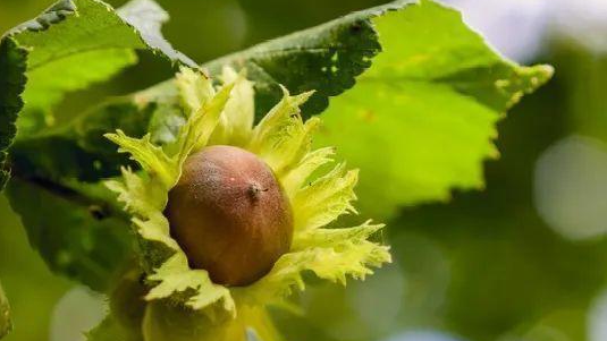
(1) I'm about to grab the nut shell @ [229, 214]. How wide is it, in centimeters? Leave out the unit.
Solution: 1.8
(2) Please report the distance between the lens and the nut shell @ [229, 214]. Answer in centimeters. Leave out the unit.
Solution: 19.2
